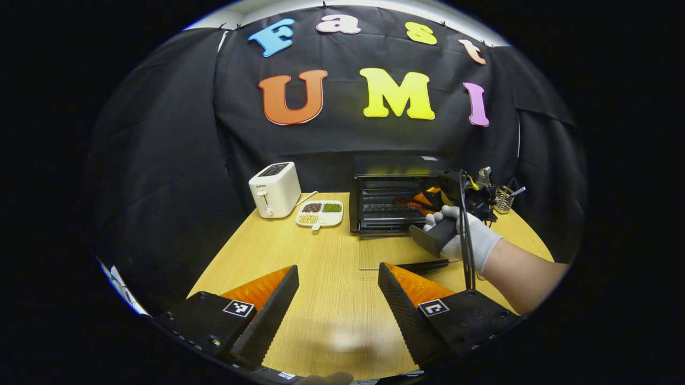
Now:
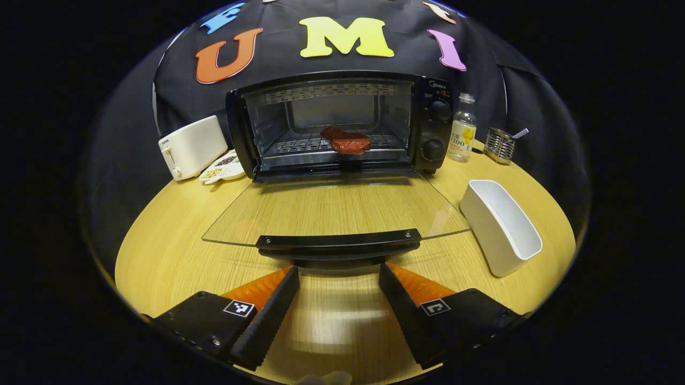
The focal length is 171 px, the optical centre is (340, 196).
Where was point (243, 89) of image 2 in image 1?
[364, 179]
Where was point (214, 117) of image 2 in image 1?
[293, 164]
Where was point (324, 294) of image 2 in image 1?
hidden
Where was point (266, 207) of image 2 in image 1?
[369, 250]
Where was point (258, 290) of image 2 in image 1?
on the gripper
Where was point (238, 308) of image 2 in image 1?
on the gripper
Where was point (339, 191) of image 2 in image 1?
[407, 241]
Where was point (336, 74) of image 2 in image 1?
[419, 181]
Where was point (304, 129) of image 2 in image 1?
[374, 190]
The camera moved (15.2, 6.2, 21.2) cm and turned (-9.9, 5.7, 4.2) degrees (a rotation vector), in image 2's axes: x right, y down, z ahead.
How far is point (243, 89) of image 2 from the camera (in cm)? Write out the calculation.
In image 1: (364, 179)
Lens distortion: too large to triangulate
Estimated depth ≈ 16.8 cm
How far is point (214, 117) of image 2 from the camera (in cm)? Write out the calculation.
In image 1: (293, 164)
Lens distortion: too large to triangulate
Estimated depth ≈ 39.3 cm
